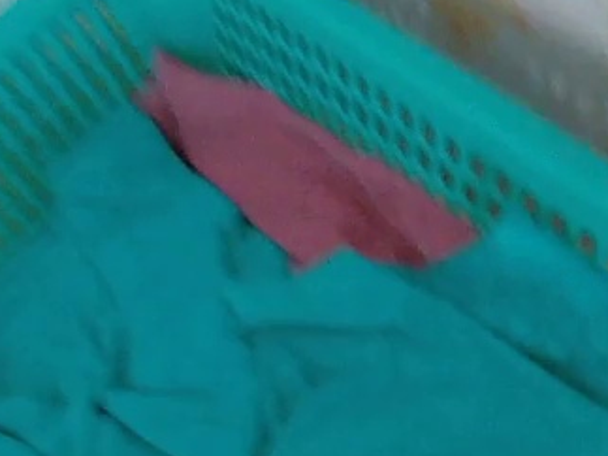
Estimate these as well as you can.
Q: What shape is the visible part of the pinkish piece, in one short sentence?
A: It is an irregular, elongated patch with pointed corners.
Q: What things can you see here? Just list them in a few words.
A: teal plastic basket, teal cloth, dark pink cloth
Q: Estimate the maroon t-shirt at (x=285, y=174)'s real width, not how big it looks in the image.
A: 4.8 cm
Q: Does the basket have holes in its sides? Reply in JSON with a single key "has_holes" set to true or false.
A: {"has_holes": true}
